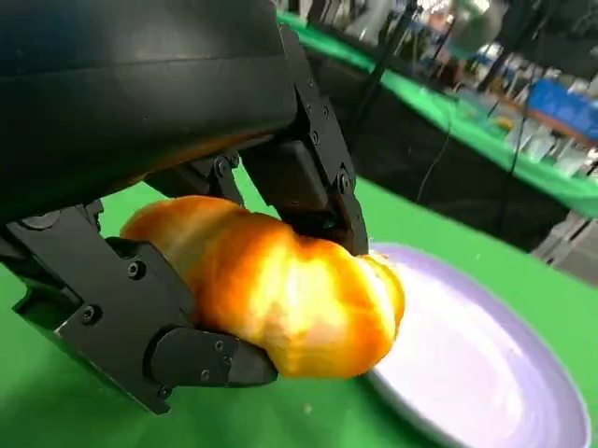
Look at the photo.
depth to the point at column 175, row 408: 16.9 centimeters
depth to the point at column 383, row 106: 89.0 centimeters
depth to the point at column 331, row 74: 87.8 centimeters
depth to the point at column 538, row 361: 29.2 centimeters
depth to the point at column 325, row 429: 19.0 centimeters
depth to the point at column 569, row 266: 295.5 centimeters
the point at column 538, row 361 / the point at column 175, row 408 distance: 27.7 centimeters
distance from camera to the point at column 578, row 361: 35.4 centimeters
